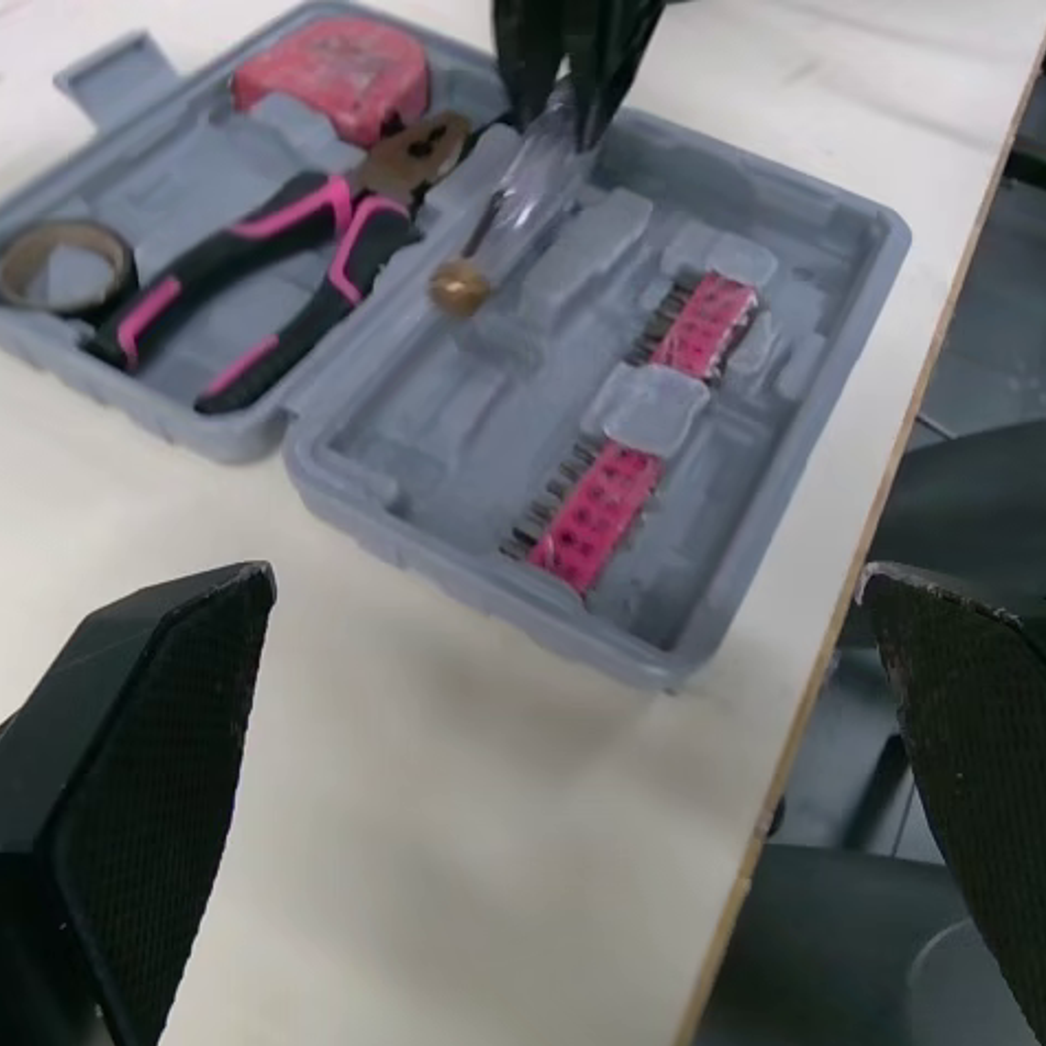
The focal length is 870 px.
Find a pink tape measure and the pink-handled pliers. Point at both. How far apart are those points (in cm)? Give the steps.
Pink tape measure: at (337, 51), depth ≈ 32.0 cm
Pink-handled pliers: at (260, 253), depth ≈ 26.8 cm
Gap in the image plane ≈ 9.2 cm
Depth gap = 32.0 - 26.8 = 5.2 cm
Distance = √(gap in the image plane² + depth gap²) = √(9.2² + 5.2²) = 10.6 cm
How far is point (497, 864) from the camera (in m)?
0.19
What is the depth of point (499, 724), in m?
0.20
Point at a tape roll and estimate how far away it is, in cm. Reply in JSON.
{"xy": [45, 262], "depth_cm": 26.5}
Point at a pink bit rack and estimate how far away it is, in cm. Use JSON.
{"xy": [596, 517], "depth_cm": 21.8}
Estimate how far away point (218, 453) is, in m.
0.23
